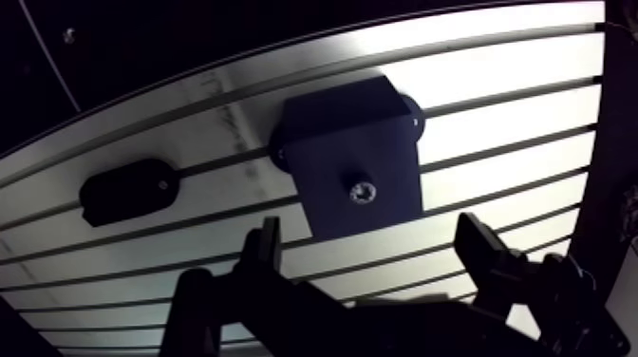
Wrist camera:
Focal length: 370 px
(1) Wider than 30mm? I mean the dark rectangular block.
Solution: Yep.
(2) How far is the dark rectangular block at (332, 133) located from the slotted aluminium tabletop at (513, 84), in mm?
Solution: 168mm.
